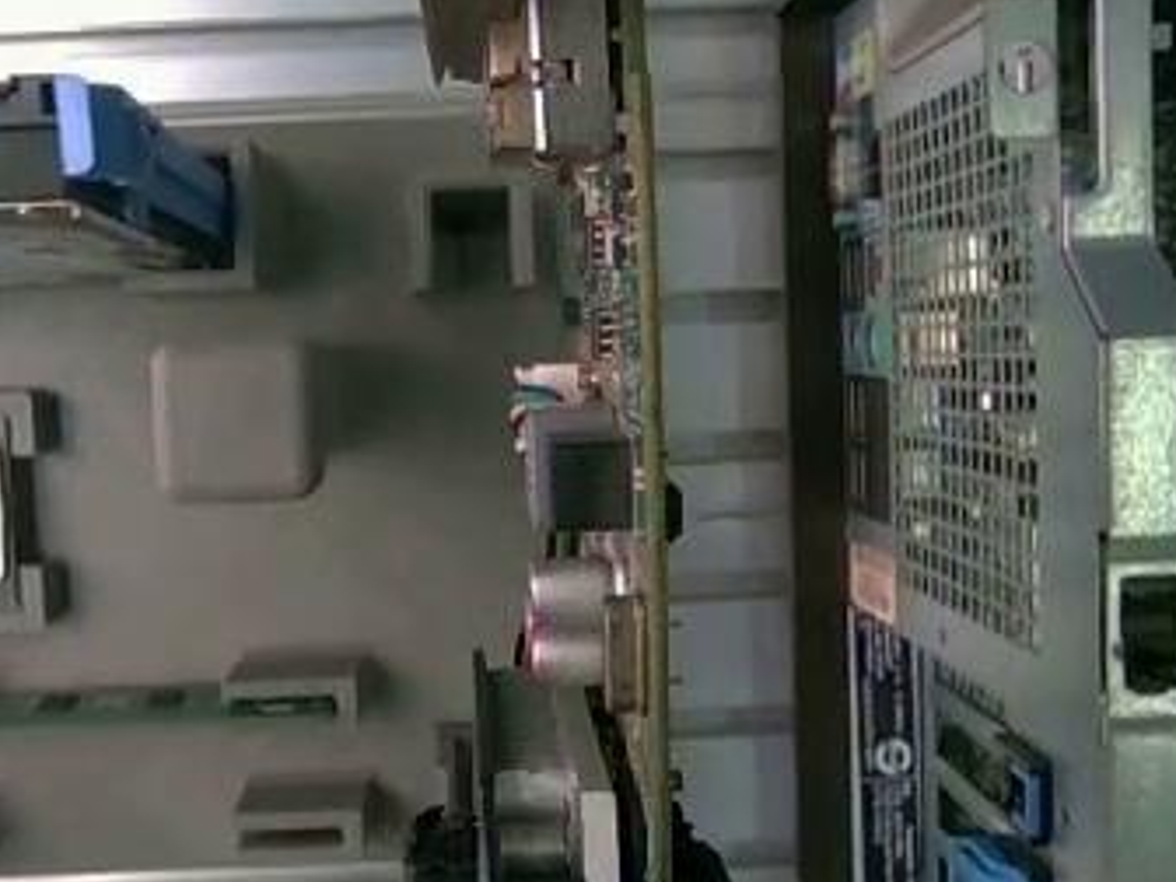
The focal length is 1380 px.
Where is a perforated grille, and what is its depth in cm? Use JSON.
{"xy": [957, 183], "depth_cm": 28.7}
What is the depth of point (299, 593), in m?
0.389
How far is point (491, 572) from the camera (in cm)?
39.0
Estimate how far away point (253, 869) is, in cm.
39.8
